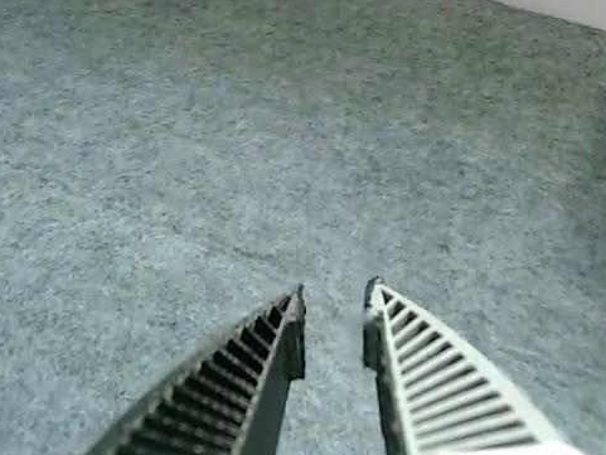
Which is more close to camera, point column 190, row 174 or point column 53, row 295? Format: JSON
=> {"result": "point column 53, row 295"}
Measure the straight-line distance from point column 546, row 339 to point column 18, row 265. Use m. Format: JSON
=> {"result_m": 0.230}
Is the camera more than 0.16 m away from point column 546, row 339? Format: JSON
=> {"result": true}
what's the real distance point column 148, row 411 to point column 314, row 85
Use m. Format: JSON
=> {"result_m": 0.284}
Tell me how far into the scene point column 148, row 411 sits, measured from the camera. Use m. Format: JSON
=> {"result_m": 0.092}
